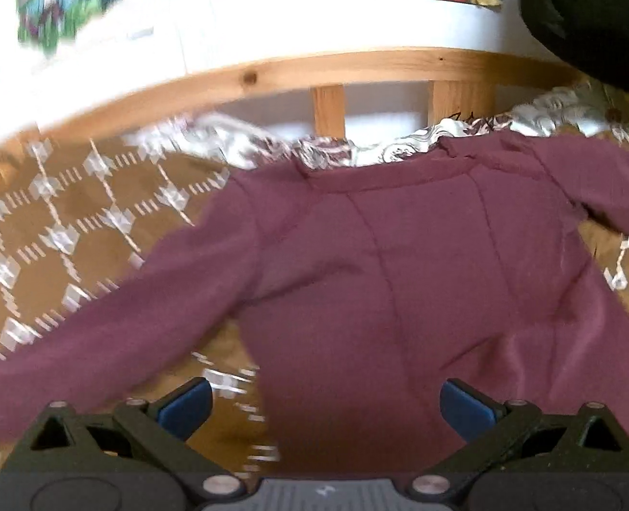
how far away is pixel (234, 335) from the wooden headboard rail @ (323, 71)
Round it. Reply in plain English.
The wooden headboard rail @ (323, 71) and pixel (234, 335) are 15 inches apart.
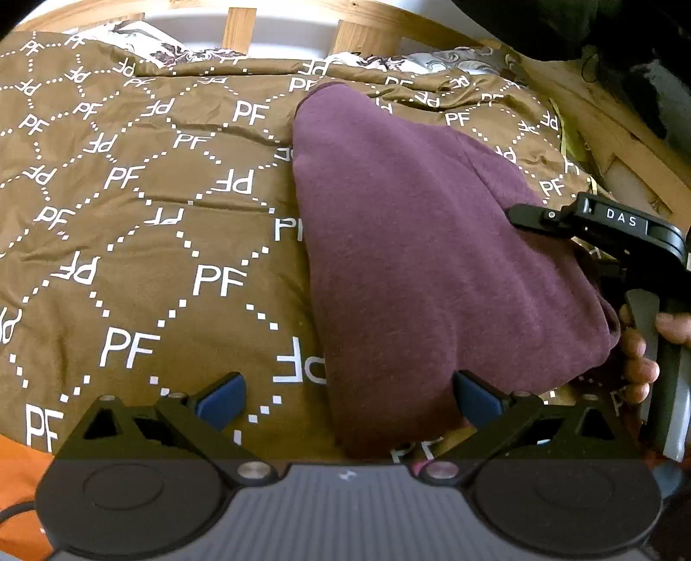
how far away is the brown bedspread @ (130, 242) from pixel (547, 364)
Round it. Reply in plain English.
Pixel (547, 364) and the brown bedspread @ (130, 242) are 11 inches apart.
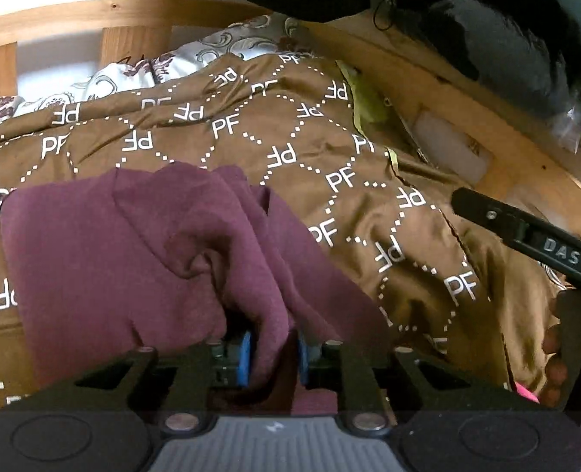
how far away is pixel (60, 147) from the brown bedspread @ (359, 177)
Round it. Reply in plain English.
The brown bedspread @ (359, 177) and pixel (60, 147) are 12 inches apart.
